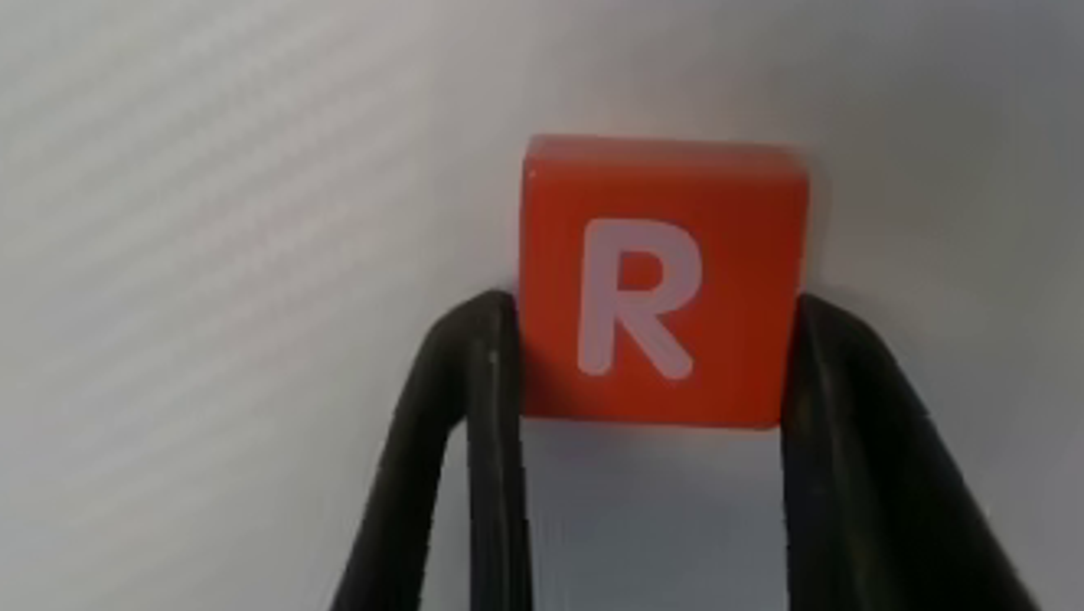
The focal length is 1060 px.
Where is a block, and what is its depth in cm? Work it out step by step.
Position in the image: (661, 223)
Endpoints: (521, 275), (798, 288)
Apparent size = √((798 − 521)² + (288 − 275)²) = 277 px
Physical size ≈ 2.9 cm
Depth = focal length × physical size ÷ apparent size = 1060 × 2.9 ÷ 277 = 11.1 cm
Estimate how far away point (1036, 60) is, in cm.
11.4
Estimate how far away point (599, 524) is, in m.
0.139
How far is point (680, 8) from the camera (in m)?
0.114
